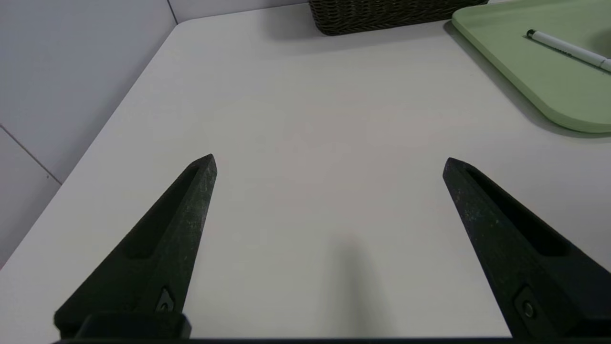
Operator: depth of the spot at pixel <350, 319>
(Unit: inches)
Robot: 6.5
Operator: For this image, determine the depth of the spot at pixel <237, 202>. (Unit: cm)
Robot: 23.6
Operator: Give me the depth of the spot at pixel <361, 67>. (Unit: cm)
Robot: 35.7
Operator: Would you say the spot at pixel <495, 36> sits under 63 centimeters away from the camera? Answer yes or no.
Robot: Yes.
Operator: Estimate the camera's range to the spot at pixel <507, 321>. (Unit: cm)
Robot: 8.4
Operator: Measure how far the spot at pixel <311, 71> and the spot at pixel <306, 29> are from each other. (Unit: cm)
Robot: 13.5
